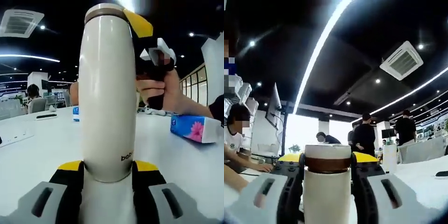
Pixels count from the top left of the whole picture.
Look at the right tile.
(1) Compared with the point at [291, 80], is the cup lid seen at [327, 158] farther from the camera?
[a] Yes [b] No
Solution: b
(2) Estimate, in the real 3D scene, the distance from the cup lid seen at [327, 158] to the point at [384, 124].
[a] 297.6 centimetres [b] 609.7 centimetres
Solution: b
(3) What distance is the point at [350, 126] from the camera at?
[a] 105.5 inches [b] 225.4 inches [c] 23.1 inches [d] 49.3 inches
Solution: b
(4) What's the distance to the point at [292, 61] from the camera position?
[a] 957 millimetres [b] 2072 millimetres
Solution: b
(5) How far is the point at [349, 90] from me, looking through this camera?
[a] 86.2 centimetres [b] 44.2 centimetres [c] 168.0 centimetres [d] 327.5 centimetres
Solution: d
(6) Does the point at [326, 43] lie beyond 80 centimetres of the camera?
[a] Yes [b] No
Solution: a
